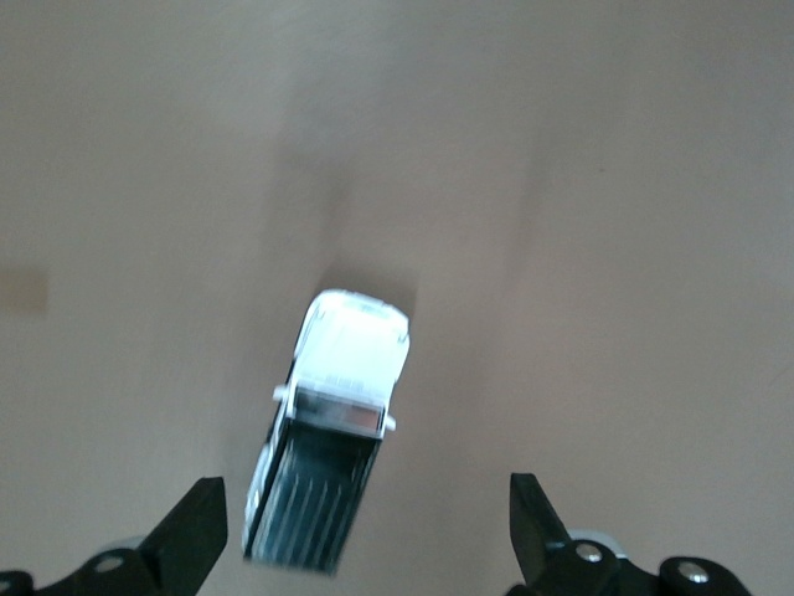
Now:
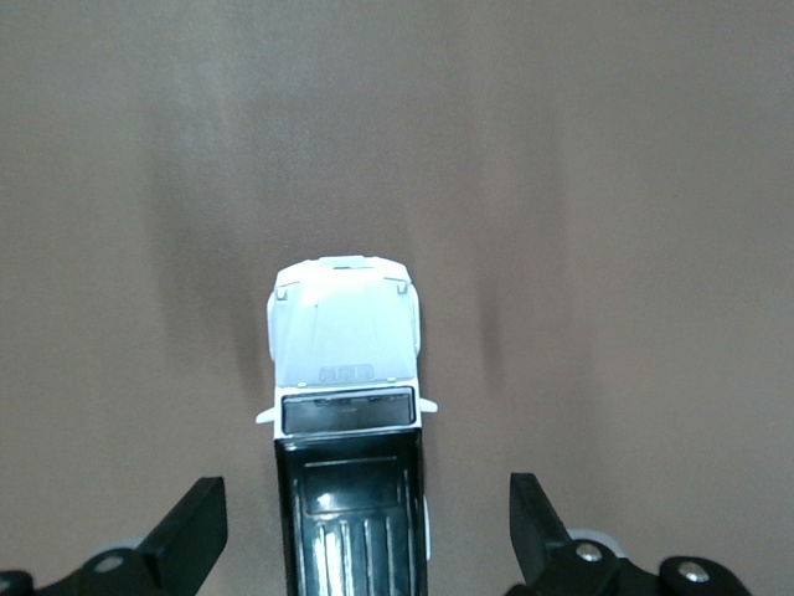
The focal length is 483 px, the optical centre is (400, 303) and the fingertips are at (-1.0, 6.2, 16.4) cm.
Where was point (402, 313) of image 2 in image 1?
[396, 354]
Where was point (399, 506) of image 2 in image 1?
[350, 482]
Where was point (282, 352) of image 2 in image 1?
[306, 353]
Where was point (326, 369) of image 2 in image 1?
[332, 376]
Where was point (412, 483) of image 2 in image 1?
[363, 471]
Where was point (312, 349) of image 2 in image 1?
[327, 359]
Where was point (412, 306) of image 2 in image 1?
[405, 352]
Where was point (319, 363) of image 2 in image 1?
[328, 370]
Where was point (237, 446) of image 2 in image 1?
[253, 406]
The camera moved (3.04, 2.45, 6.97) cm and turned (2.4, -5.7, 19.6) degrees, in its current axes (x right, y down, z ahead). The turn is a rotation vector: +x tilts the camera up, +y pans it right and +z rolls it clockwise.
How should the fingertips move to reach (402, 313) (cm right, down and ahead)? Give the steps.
Match in image 1: (396, 354)
Lens distortion: small
Without the rotation = (396, 354) rotated by (-2.4, 5.7, -19.6) degrees = (464, 365)
Parallax in x = 464 − 402 = 62 px
Pixels from centre = 464 − 400 = 64 px
Depth = (focal length × move right − pixels from centre × move ahead) / parallax = (483 × 3.04 − 64 × 6.97) / 62 = (1468.32 − 446.08) / 62 = 1022.24 / 62 = 16.5 cm
Right of the camera = (x − centre x) × depth / focal length = (402 − 400) × 16.5 / 483 = 0.1 cm
Down from the camera = (y − centre y) × depth / focal length = (313 − 303) × 16.5 / 483 = 0.3 cm
Offset = (right, down, depth) − fingertips = (0.1, 0.3, 16.5) − (-1.0, 6.2, 16.4) = (1.1, -5.9, 0.1) cm
Is that point where the fingertips would close? no
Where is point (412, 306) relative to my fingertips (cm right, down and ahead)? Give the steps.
Match in image 1: (405, 352)
Lens distortion: small
Without the rotation = (405, 352) rotated by (-2.4, 5.7, -19.6) degrees = (472, 360)
Parallax in x = 472 − 412 = 60 px
Pixels from centre = 472 − 400 = 72 px
Depth = (focal length × move right − pixels from centre × move ahead) / parallax = (483 × 3.04 − 72 × 6.97) / 60 = (1468.32 − 501.84) / 60 = 966.48 / 60 = 16.1 cm
Right of the camera = (x − centre x) × depth / focal length = (412 − 400) × 16.1 / 483 = 0.4 cm
Down from the camera = (y − centre y) × depth / focal length = (306 − 303) × 16.1 / 483 = 0.1 cm
Offset = (right, down, depth) − fingertips = (0.4, 0.1, 16.1) − (-1.0, 6.2, 16.4) = (1.4, -6.1, -0.3) cm
Is that point where the fingertips would close? no
